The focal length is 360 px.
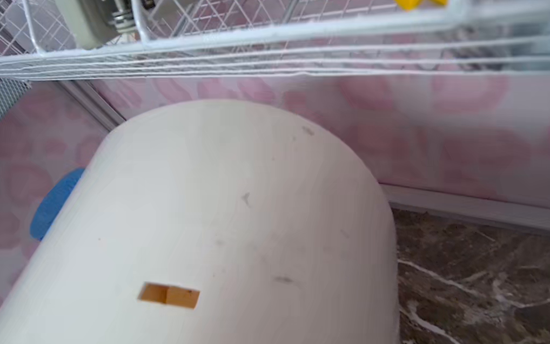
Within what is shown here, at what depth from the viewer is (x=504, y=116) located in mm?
290

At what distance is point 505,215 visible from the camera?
1.089 feet

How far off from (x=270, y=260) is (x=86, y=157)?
67.5 centimetres

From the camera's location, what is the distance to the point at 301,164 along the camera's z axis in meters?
0.183

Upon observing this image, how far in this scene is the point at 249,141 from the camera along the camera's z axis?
18.4cm

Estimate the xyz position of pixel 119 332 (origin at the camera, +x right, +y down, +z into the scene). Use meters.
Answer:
(-0.055, 0.053, 0.127)

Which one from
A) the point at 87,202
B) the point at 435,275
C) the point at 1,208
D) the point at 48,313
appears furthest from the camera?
the point at 1,208

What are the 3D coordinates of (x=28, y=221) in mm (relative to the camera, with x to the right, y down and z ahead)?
(-438, 83, 655)

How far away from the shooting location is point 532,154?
30.0cm

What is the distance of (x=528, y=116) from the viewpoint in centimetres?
27.9

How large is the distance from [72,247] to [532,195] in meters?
0.369

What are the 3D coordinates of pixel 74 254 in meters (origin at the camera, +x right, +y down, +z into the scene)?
(-0.086, 0.034, 0.158)

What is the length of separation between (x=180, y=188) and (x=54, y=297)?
6.4 cm

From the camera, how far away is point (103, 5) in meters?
0.147

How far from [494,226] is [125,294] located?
0.325m

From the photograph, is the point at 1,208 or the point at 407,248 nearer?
the point at 407,248

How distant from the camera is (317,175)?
18.4 centimetres

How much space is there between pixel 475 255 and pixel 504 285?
0.033 meters

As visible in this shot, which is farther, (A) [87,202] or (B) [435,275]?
(B) [435,275]

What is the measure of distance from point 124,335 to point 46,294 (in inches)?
1.81

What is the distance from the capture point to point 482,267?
0.313 m

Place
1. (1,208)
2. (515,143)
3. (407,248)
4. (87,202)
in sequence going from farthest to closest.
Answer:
(1,208)
(407,248)
(515,143)
(87,202)

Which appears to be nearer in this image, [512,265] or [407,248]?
[512,265]
